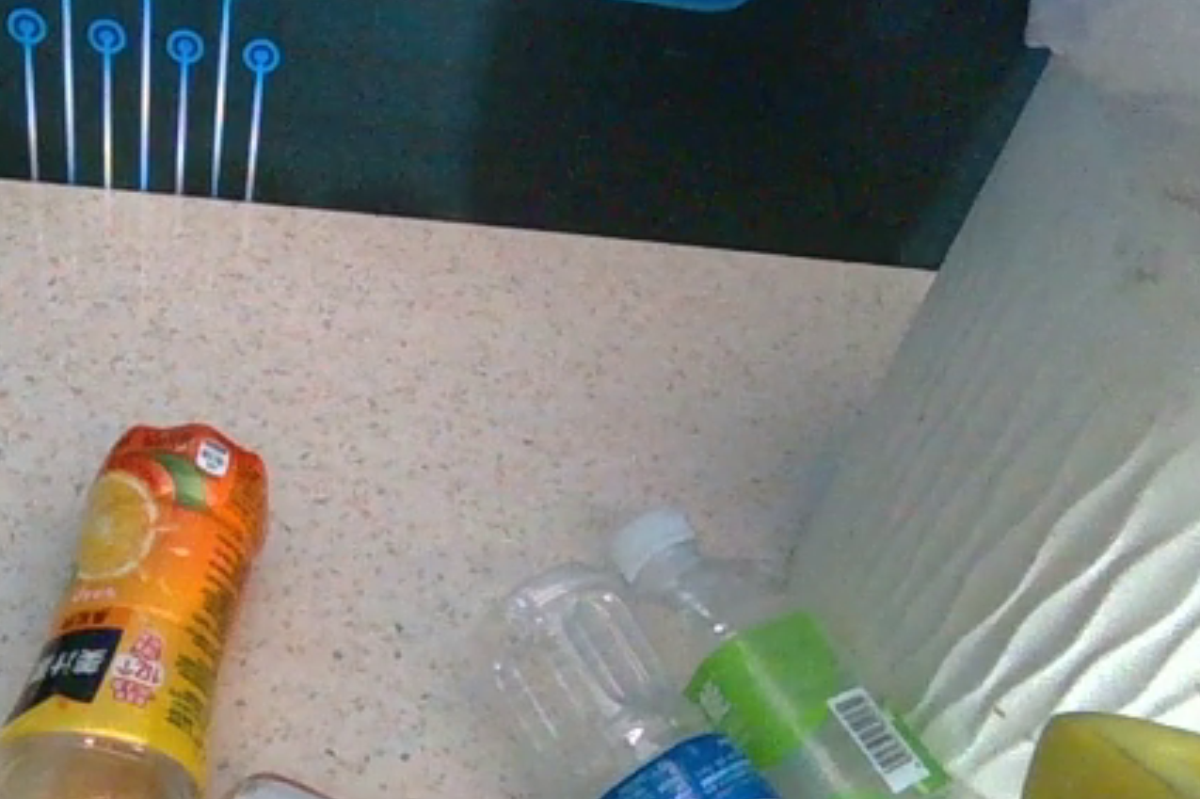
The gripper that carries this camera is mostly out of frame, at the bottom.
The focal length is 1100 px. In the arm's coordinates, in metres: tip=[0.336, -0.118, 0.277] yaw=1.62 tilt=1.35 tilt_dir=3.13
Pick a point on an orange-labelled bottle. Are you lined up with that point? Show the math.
Orange-labelled bottle: pixel (128, 707)
Where the gripper would land, going straight down: below the picture
Error right in the picture ≈ -0.054 m
Error up in the picture ≈ 0.123 m
Picture right, in the arm's axes = (cos(yaw), sin(yaw)) = (cos(1.62), sin(1.62)) = (-0.049, 0.999)
Picture up, in the arm's axes = (-sin(yaw), cos(yaw)) = (-0.999, -0.049)
Move = error right × picture right + error up × picture up = -0.054 × (-0.049, 0.999) + 0.123 × (-0.999, -0.049) = (-0.120, -0.060) m
Target = tip + move = (0.336, -0.118) + (-0.120, -0.060) = (0.216, -0.178) m
Length of the move = √((-0.120)² + (-0.060)²) = 0.134 m
Lined up (within 0.02 m)? 0.134 ≥ 0.02, so no
